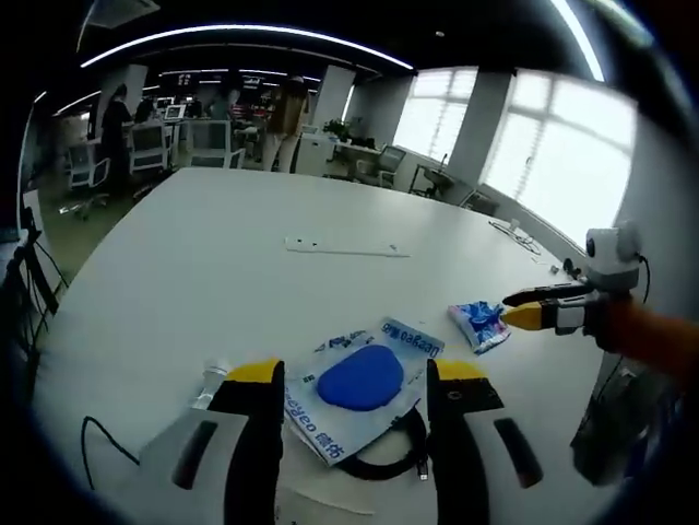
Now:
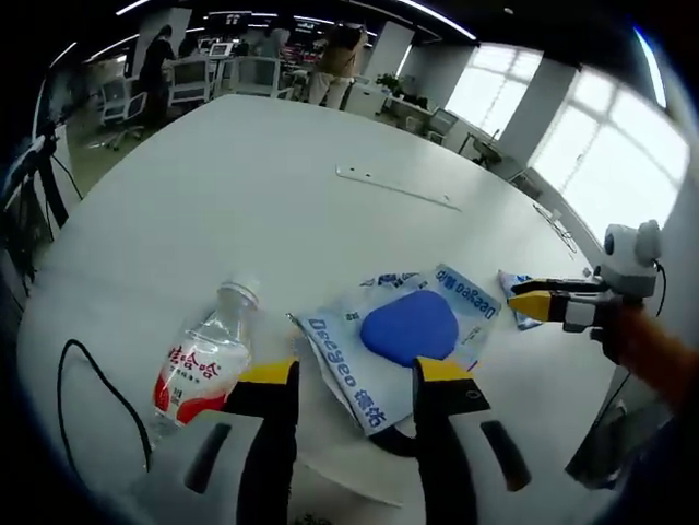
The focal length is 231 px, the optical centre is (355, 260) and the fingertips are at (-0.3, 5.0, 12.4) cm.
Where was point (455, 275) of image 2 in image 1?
[399, 325]
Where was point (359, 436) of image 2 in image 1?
[324, 468]
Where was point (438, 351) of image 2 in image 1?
[386, 393]
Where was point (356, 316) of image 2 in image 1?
[312, 378]
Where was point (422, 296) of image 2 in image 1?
[369, 351]
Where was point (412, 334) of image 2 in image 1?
[361, 384]
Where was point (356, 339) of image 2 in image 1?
[313, 395]
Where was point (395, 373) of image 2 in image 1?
[350, 417]
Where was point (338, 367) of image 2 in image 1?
[300, 418]
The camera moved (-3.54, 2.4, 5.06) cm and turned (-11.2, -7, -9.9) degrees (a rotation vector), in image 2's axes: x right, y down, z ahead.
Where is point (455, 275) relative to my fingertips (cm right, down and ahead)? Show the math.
Same point in image 1: (399, 325)
Lens distortion: too large to triangulate
Estimated depth ≈ 26.9 cm
Right of the camera ≈ 12.6 cm
Down from the camera ≈ 1.8 cm
From the fingertips = (right, down, depth) - fingertips = (12.6, 1.8, 26.9) - (-0.3, 5.0, 12.4) = (12.9, -3.2, 14.5) cm
Would the fingertips close on that exact spot? no
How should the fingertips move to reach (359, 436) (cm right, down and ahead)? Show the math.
Same point in image 1: (324, 468)
Lens distortion: too large to triangulate
Estimated depth ≈ 13.8 cm
Right of the camera ≈ 0.3 cm
Down from the camera ≈ 13.5 cm
From the fingertips = (right, down, depth) - fingertips = (0.3, 13.5, 13.8) - (-0.3, 5.0, 12.4) = (0.6, 8.5, 1.4) cm
Would the fingertips close on that exact spot? no
